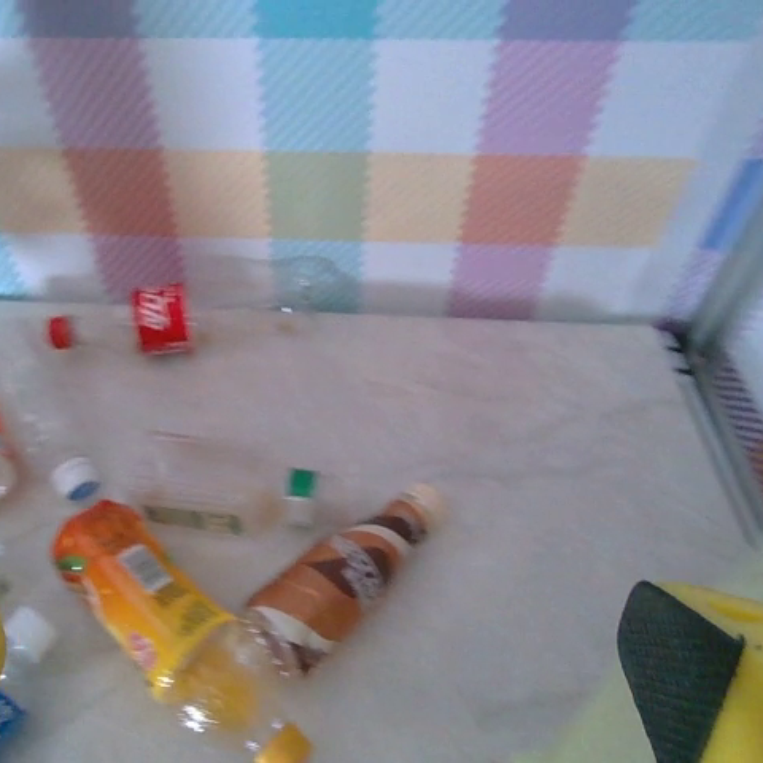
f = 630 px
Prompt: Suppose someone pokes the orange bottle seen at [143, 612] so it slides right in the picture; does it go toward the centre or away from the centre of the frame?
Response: toward the centre

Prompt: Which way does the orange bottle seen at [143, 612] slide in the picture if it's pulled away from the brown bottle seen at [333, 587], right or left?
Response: left

